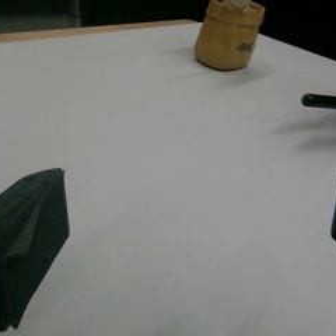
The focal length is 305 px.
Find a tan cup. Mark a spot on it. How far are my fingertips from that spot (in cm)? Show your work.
Where the fingertips would meet: pixel (195, 188), depth ≈ 11.4 cm
Tan cup: pixel (226, 41), depth ≈ 38.7 cm
Forward = object depth − fingertip depth = 38.7 − 11.4 = 27.3 cm
Right of the fingertips ≈ 6.2 cm
Down from the fingertips ≈ -17.0 cm
Straight-line distance = √(forward² + right² + down²) = √(27.3² + 6.2² + (-17.0)²) = 32.8 cm
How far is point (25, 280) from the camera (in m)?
0.071
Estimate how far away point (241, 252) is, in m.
0.176
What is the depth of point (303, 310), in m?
0.154
